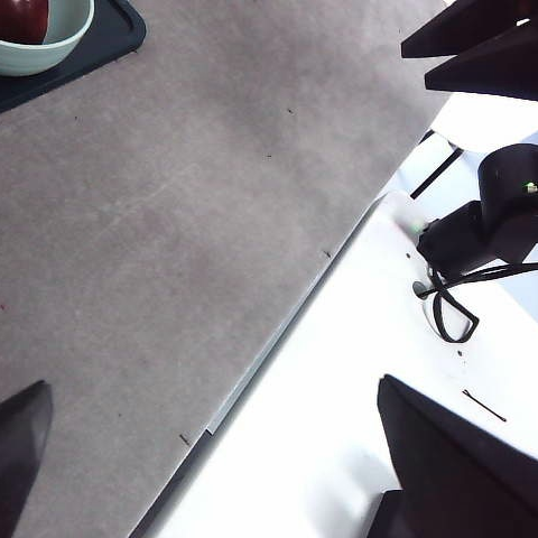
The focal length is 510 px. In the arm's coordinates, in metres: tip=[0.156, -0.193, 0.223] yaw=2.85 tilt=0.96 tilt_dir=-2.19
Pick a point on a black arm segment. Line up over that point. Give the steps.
Black arm segment: pixel (510, 212)
Going straight down, the gripper lands at: (65, 494)
Offset right in the picture: about 0.309 m
Offset up in the picture: about 0.214 m
Picture right, in the arm's axes = (cos(yaw), sin(yaw)) = (cos(2.85), sin(2.85)) = (-0.958, 0.287)
Picture up, in the arm's axes = (-sin(yaw), cos(yaw)) = (-0.287, -0.958)
Move = offset right * picture right + offset up * picture up = 0.309 * (-0.958, 0.287) + 0.214 * (-0.287, -0.958) = (-0.357, -0.116) m
Goal = tip + move = (0.156, -0.193) + (-0.357, -0.116) = (-0.201, -0.309) m
Distance to move = sqrt((-0.357)^2 + (-0.116)^2) = 0.375 m
Lined up to begin with (within 0.02 m)? 0.375 >= 0.02, so no
